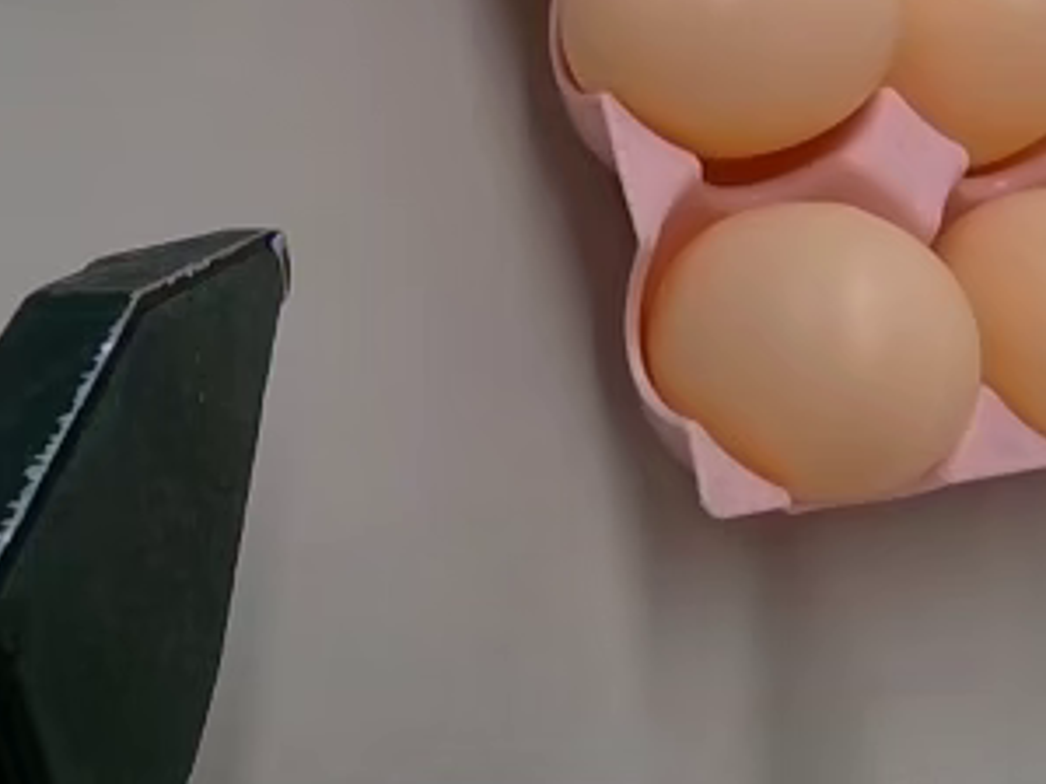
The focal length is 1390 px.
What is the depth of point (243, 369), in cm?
9.4
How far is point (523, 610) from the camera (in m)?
0.174
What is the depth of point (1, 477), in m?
0.062
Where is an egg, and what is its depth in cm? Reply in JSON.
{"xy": [816, 337], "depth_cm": 16.9}
